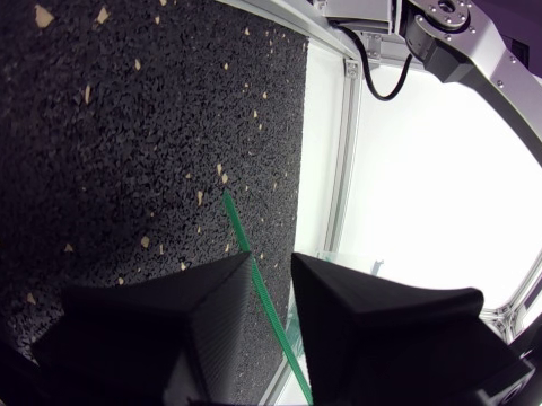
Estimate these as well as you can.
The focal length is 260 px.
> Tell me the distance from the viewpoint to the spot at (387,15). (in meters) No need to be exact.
Roughly 0.14 meters.
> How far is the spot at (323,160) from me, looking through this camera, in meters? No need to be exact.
Roughly 0.47 meters.
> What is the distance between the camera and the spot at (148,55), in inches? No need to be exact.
Roughly 3 inches.
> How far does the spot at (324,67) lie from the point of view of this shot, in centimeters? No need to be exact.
Roughly 34 centimeters.
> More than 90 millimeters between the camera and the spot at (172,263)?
Yes.
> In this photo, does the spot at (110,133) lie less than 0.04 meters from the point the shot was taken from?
No.
